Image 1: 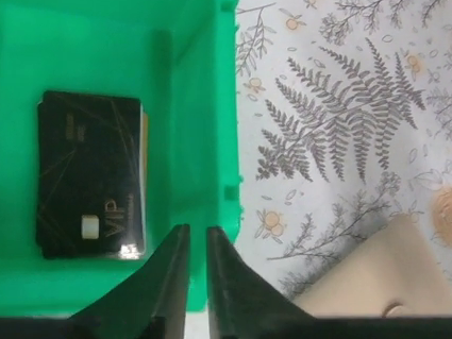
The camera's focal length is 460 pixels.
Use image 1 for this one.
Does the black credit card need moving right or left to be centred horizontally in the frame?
Right.
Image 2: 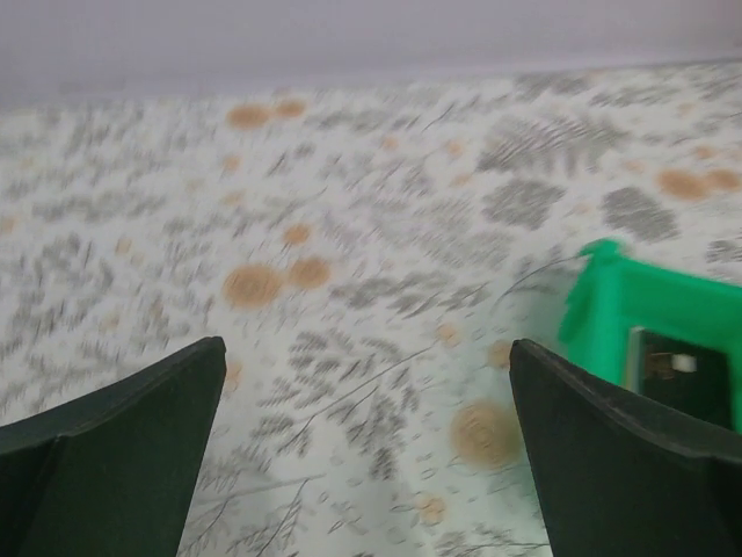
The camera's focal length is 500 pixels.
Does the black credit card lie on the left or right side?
Right.
